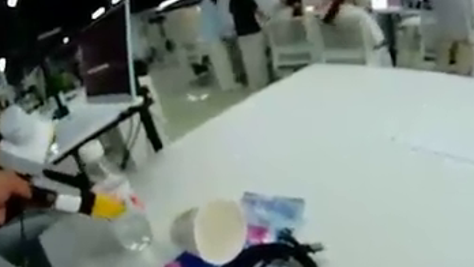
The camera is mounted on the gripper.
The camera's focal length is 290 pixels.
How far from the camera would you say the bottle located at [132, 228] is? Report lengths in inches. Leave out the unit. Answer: 15.3
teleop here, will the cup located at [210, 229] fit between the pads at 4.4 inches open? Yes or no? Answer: Yes
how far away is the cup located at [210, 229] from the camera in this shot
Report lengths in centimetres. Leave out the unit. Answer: 29.8
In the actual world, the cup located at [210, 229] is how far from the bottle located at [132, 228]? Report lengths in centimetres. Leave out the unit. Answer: 15.4
